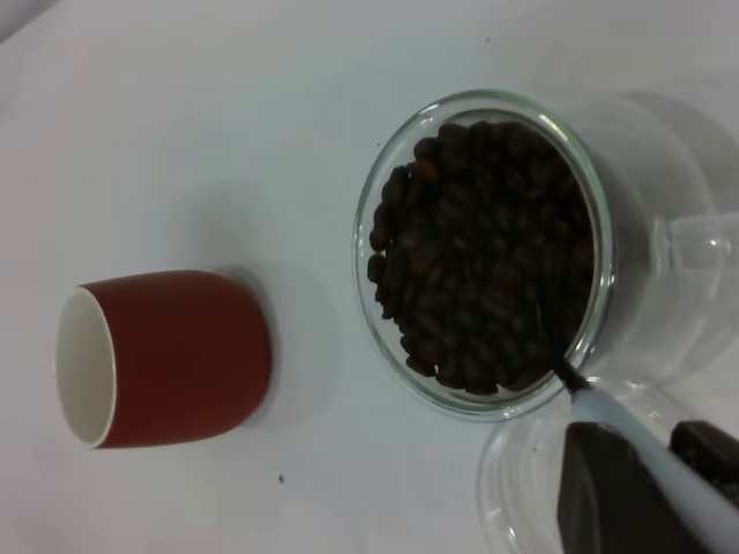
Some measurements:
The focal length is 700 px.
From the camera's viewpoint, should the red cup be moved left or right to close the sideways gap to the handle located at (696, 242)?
right
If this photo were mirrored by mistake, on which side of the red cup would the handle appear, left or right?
left
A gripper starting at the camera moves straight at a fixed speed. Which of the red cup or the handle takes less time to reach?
the handle
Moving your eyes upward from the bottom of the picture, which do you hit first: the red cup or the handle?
the red cup
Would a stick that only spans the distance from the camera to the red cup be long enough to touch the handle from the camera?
yes
